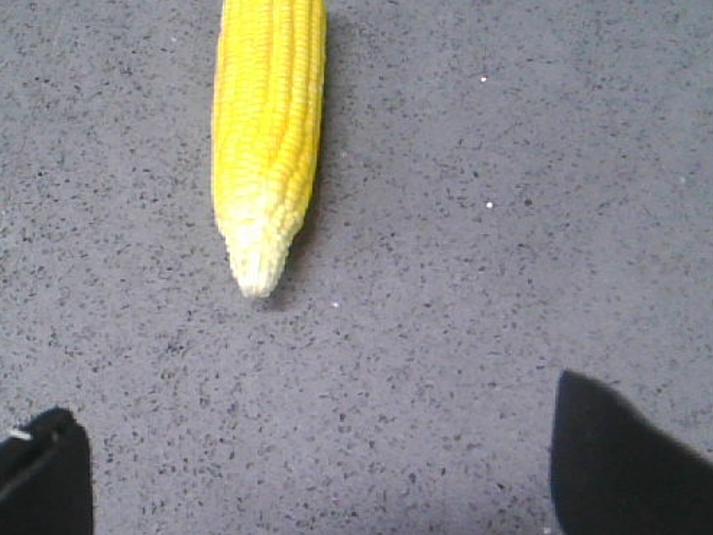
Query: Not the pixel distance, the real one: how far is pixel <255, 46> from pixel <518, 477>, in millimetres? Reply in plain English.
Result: My estimate is 208 mm.
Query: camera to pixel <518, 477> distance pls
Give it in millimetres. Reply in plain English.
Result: Somewhere near 261 mm.
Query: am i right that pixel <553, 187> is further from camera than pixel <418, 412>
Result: Yes.
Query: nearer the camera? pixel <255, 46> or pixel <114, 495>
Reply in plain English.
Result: It looks like pixel <114, 495> is nearer.
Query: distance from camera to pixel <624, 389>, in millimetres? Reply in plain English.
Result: Close to 282 mm.
